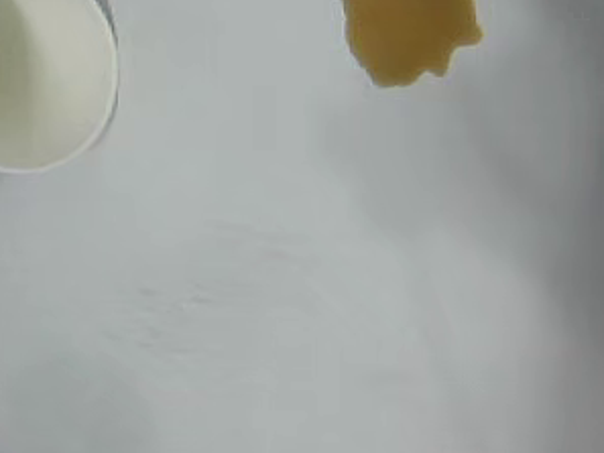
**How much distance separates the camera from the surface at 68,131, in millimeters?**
439

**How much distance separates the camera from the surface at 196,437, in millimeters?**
446

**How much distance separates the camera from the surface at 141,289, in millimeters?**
460

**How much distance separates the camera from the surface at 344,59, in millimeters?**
370

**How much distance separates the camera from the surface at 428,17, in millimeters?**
343

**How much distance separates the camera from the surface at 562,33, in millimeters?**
310

